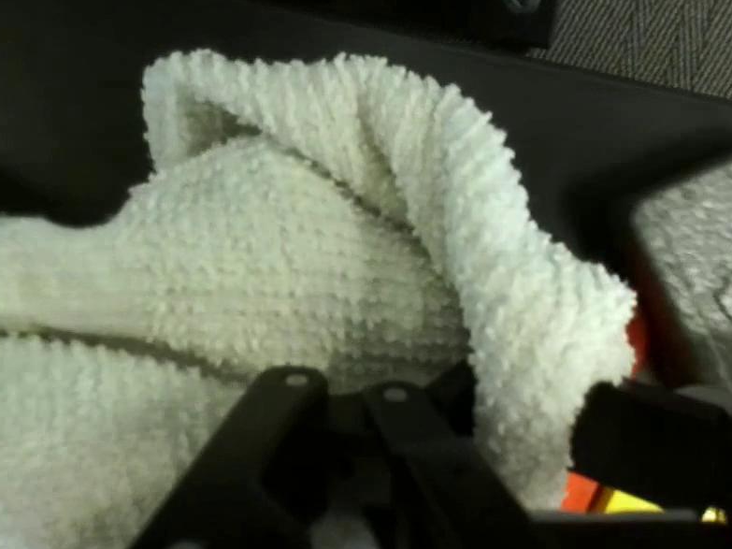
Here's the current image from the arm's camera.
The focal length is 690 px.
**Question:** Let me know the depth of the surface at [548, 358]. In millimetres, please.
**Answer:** The camera is 127 millimetres from the surface at [548, 358].

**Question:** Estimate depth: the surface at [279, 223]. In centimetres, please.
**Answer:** Maybe 14.8 centimetres.

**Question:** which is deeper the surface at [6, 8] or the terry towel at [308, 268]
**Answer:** The surface at [6, 8] is further.

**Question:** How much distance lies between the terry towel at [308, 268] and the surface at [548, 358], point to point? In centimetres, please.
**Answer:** Around 5.3 centimetres.

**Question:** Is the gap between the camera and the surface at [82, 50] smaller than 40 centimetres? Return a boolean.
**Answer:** true

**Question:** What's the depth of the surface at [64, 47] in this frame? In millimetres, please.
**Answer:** The depth is 200 millimetres.

